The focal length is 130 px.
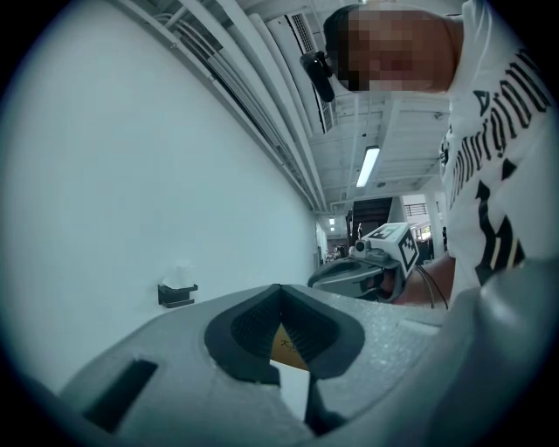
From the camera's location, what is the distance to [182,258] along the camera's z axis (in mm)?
584

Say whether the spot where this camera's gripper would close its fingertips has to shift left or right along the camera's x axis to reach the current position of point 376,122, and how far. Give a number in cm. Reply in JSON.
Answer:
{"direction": "right", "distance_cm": 131.6}

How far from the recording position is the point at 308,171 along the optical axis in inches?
88.80

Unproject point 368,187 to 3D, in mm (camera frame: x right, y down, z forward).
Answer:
(2269, -894, 2958)

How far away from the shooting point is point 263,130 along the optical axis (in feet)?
4.407

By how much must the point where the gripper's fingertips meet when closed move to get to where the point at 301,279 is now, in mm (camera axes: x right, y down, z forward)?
(456, 1168, 2511)

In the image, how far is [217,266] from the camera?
2.606 ft

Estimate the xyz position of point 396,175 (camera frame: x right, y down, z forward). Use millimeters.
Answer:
(2747, -1103, 2389)

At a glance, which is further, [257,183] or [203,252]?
[257,183]

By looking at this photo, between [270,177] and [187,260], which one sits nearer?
[187,260]

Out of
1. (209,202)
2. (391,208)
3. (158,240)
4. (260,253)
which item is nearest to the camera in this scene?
(158,240)

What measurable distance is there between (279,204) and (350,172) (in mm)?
1516

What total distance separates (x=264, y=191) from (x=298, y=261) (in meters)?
1.604

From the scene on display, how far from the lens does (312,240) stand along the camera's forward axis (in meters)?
3.974

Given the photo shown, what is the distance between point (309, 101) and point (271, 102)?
41.5 cm

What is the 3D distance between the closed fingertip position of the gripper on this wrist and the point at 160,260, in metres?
0.679

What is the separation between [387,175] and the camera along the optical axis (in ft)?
8.036

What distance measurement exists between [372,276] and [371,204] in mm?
4530

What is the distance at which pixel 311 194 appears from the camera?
309.1 centimetres

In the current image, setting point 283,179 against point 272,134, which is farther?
point 283,179

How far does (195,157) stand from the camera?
0.687m

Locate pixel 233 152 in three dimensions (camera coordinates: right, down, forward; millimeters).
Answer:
(-398, -603, 1026)

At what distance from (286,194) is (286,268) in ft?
3.989

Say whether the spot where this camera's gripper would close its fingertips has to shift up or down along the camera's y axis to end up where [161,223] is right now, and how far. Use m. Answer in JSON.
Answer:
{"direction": "up", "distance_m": 0.048}

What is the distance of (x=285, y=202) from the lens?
6.827ft

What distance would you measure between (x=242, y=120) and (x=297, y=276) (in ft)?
8.236

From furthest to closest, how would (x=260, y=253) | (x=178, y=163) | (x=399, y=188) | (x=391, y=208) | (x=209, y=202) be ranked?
(x=391, y=208), (x=399, y=188), (x=260, y=253), (x=209, y=202), (x=178, y=163)
